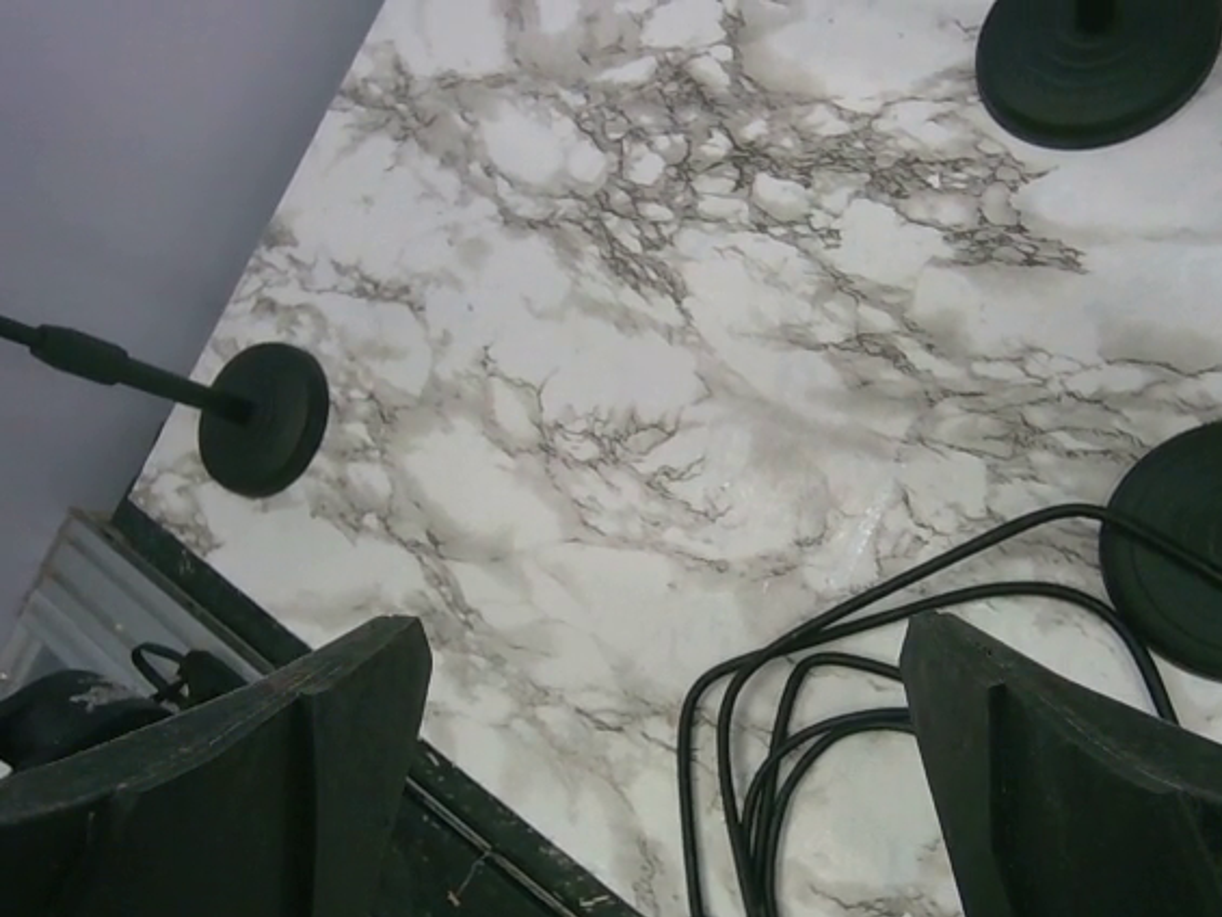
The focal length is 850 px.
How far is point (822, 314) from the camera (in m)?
0.44
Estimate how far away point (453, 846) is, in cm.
47.0
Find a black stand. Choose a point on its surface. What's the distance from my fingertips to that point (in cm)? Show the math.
Where the fingertips would meet: at (662, 636), depth ≈ 14.9 cm
Black stand: at (1073, 74), depth ≈ 40.3 cm
Ahead = object depth − fingertip depth = 40.3 − 14.9 = 25.4 cm
Right of the fingertips ≈ 18.6 cm
Down from the fingertips ≈ -23.5 cm
Straight-line distance = √(ahead² + right² + down²) = √(25.4² + 18.6² + (-23.5)²) = 39.3 cm
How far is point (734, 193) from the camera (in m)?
0.48
